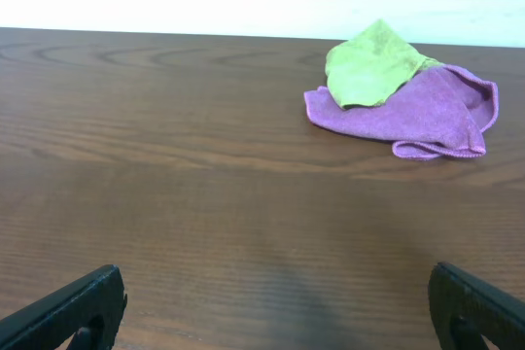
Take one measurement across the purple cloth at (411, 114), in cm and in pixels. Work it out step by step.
Actual size ≈ 20.9 cm
Opposite edges: (310, 120), (497, 109)
Size in the image = √((497 - 310)² + (120 - 109)²) = 187 px
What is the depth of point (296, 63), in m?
0.497
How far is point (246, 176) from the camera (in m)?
0.320
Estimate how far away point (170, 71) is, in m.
0.478
